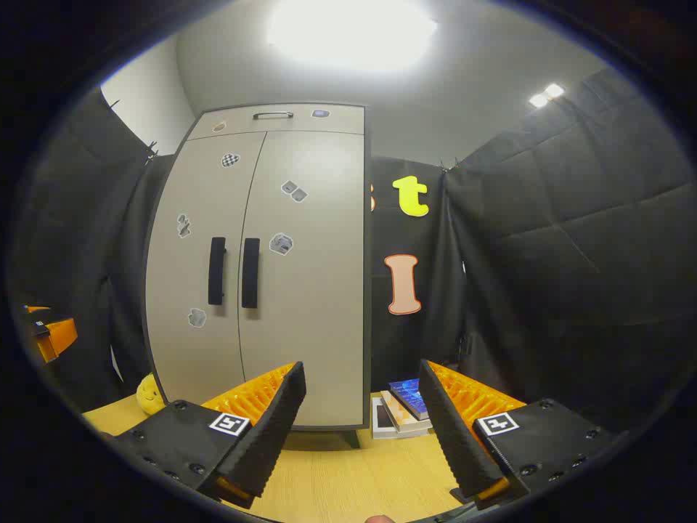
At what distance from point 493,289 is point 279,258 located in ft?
2.83

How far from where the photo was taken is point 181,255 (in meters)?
0.42

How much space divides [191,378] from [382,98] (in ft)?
5.95

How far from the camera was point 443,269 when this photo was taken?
111.4cm

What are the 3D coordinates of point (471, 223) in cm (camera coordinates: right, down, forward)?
(58.2, -21.0, 99.5)

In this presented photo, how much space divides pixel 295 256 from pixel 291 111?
0.47 metres

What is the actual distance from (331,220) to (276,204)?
0.12 metres

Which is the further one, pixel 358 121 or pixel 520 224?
pixel 520 224

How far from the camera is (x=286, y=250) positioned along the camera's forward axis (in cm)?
45.2

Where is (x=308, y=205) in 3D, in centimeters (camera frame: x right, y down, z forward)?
(-8.5, -13.3, 47.2)

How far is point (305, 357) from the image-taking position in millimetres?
426

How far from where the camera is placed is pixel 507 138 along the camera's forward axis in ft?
2.30

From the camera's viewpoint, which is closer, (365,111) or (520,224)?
(365,111)

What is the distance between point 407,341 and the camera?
3.389ft

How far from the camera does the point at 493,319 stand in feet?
2.75

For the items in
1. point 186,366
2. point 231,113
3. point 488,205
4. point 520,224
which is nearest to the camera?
point 186,366

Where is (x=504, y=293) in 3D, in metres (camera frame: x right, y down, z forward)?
(0.630, 0.147, 0.793)

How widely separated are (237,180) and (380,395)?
36.02 inches

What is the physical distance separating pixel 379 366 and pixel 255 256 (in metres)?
0.86

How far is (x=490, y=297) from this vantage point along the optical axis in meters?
0.87

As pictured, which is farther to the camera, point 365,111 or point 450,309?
point 450,309

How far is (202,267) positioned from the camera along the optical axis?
0.42 meters

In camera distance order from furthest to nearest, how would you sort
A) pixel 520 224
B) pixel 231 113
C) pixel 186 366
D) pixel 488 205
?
pixel 488 205 > pixel 520 224 > pixel 231 113 > pixel 186 366
